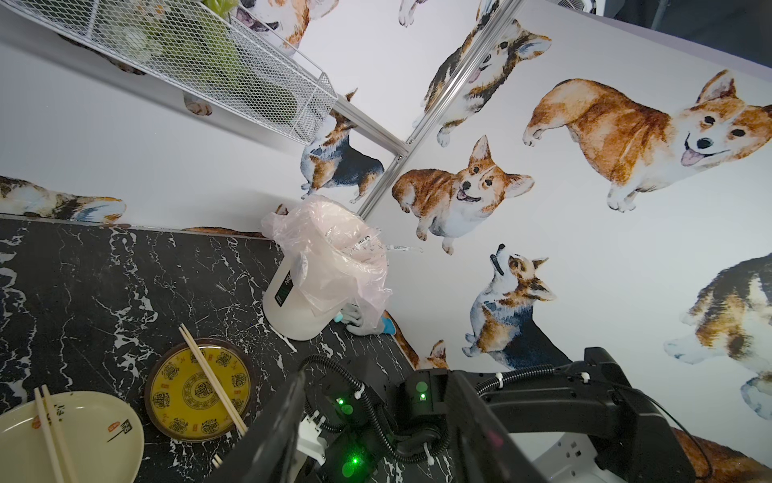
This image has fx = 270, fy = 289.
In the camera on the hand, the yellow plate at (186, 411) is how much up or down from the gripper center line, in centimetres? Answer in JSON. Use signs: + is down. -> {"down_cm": 29.0}
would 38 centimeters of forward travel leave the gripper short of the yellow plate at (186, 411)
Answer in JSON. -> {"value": false}
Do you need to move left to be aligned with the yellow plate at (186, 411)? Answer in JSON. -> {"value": true}
